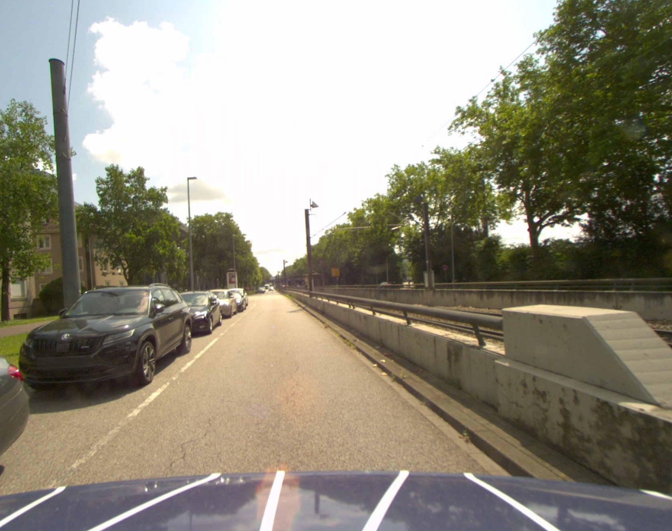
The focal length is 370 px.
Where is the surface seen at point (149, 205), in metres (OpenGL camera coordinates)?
(-24.20, 7.77, -44.41)

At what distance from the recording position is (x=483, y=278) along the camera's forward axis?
39079 millimetres

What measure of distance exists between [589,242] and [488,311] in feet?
40.8

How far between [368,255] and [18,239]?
5820cm

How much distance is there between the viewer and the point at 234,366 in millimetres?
7296

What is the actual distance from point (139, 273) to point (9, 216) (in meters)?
16.1

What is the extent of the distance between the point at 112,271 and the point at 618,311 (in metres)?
50.0

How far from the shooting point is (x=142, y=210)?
39.7 metres

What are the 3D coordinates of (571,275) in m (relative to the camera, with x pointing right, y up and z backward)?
(16.33, -0.85, -28.97)

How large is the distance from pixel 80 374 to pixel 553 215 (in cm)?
3439

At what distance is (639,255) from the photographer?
79.2ft

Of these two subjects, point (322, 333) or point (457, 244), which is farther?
point (457, 244)

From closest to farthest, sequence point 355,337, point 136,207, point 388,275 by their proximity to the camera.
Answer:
point 355,337, point 136,207, point 388,275

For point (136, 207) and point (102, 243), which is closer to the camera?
point (102, 243)

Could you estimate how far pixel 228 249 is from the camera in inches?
2939

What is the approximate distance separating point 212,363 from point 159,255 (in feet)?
112

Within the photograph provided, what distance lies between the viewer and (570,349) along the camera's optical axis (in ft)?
9.62

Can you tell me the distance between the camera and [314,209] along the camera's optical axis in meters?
25.6

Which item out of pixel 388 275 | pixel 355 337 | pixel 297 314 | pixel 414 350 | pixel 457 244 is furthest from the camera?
pixel 388 275

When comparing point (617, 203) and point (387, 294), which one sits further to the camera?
point (387, 294)

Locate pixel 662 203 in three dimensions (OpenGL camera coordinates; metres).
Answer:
(18.80, 3.50, -25.14)

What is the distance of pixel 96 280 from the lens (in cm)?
4036

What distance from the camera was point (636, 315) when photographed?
12.9 meters
